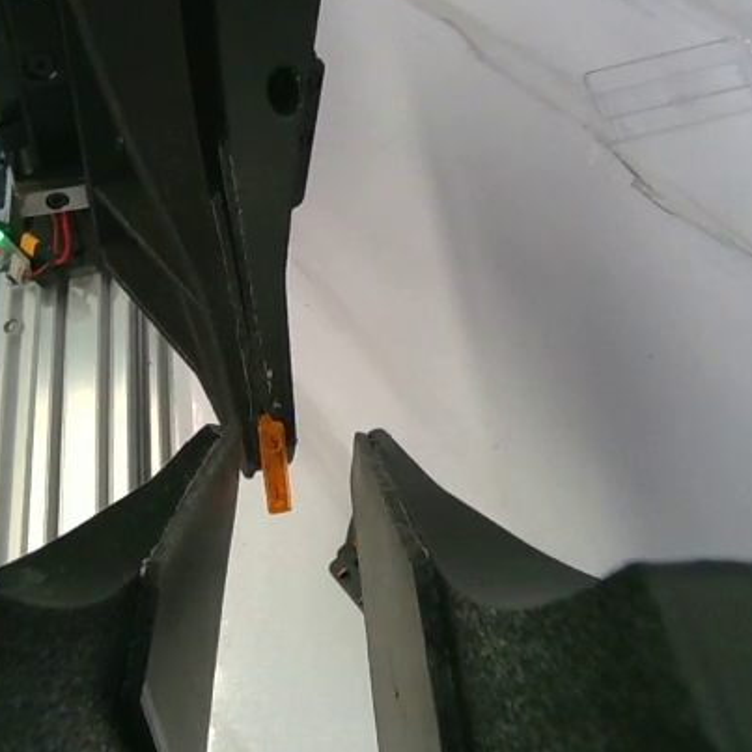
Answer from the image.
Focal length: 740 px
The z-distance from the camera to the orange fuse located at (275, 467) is 16.3cm.
